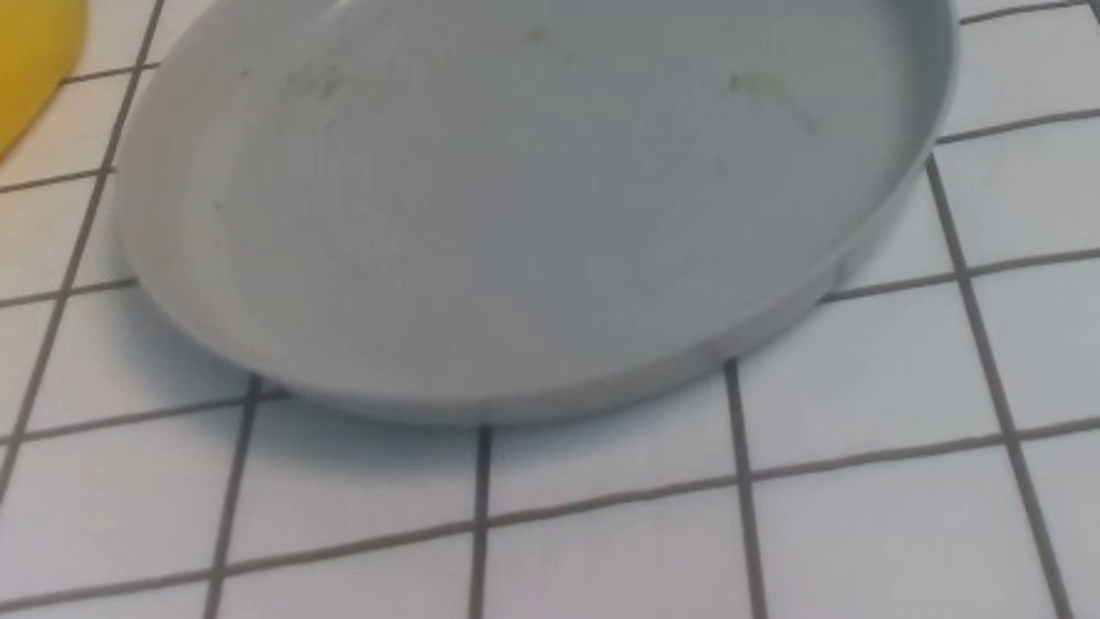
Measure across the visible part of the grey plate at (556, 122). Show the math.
Actual size ≈ 18.6 cm
Edges: (119, 194), (953, 75)
Size in pixels = sqrt((953 - 119)^2 + (194 - 75)^2) = 842 px
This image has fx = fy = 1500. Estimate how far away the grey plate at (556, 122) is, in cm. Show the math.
Distance from the camera = focal length * actual size / size in pixels = 1500 * 18.6 / 842 = 33.1 cm
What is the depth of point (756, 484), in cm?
27.2
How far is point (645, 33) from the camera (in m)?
0.374
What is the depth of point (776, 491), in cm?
27.0
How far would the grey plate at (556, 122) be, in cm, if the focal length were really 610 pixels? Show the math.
Distance from the camera = focal length * actual size / size in pixels = 610 * 18.6 / 842 = 13.5 cm
